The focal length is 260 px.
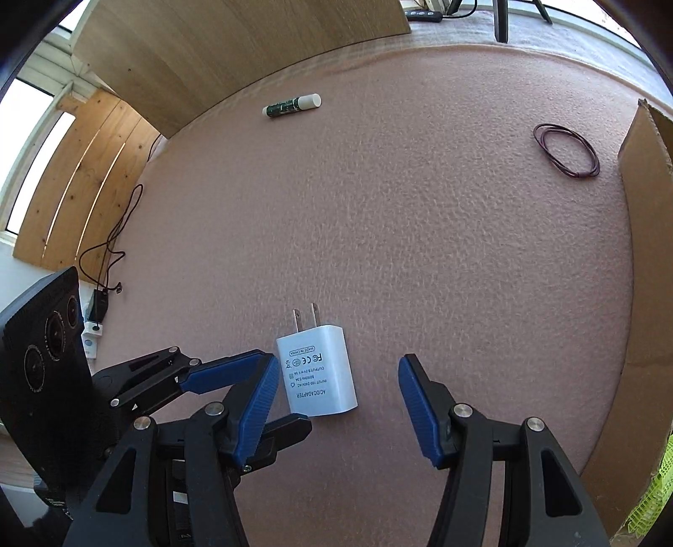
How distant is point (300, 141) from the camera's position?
20.9 cm

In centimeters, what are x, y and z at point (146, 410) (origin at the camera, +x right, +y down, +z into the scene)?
(-11.6, 7.1, 11.4)

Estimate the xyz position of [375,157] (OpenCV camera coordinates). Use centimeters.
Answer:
(2.7, -9.8, 16.9)

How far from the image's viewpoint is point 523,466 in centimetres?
4.8

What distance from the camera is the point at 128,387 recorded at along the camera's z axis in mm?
117

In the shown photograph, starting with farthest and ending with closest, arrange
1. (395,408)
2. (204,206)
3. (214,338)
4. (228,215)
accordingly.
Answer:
(204,206)
(228,215)
(214,338)
(395,408)

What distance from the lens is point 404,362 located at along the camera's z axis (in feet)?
0.360

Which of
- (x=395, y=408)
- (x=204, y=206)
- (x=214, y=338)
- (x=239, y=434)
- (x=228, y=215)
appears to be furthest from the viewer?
(x=204, y=206)

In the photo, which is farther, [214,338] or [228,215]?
[228,215]

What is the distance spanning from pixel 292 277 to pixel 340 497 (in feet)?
0.501

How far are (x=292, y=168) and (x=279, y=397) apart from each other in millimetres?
182

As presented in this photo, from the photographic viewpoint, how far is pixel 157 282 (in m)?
0.271

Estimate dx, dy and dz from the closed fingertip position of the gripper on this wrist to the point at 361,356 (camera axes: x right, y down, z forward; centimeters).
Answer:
(1.3, -0.1, 1.5)

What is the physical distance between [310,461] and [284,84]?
1.349ft

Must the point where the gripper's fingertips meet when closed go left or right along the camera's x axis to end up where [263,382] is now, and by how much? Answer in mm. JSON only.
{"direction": "left", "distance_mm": 31}

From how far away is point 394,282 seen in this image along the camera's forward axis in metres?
0.145

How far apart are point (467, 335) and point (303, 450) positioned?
0.400 ft

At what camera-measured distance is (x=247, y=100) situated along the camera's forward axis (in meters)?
0.294

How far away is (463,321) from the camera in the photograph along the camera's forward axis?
124 mm

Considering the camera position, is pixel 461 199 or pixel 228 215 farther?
pixel 228 215

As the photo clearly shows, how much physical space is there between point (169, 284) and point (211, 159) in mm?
172

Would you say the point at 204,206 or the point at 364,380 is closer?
the point at 364,380

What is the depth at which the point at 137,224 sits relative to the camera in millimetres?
369

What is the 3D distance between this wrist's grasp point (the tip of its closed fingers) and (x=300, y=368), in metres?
0.022

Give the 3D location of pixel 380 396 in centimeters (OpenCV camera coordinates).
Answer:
(2.3, 5.7, 13.4)

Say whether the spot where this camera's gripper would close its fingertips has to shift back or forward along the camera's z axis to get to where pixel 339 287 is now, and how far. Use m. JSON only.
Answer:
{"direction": "forward", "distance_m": 0.030}
